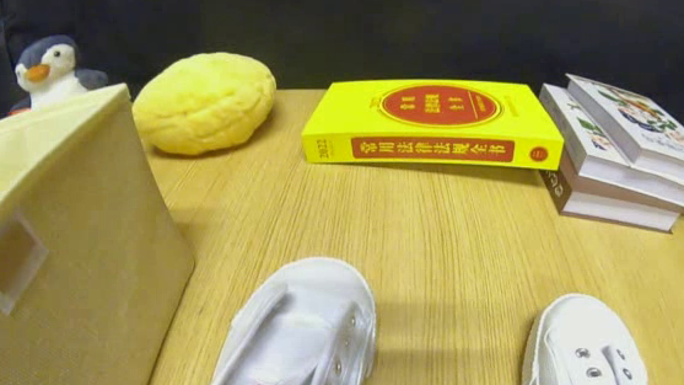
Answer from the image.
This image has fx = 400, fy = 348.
Depth ordering question: the yellow cushion at <204, 101> in front of the wooden table at <442, 256> relative to the camera?
No.
Range to the surface at <294, 36>? Answer in inches.
26.1
Does the yellow book at <432, 123> or the fabric storage box at <12, 327> sit farther from the camera?
yellow book
How much distance separates the camera from the surface at <219, 240>? Answer in inches.
13.0
Checking: how far is the surface at <257, 138> from my camera right now? Answer in inches.
19.2
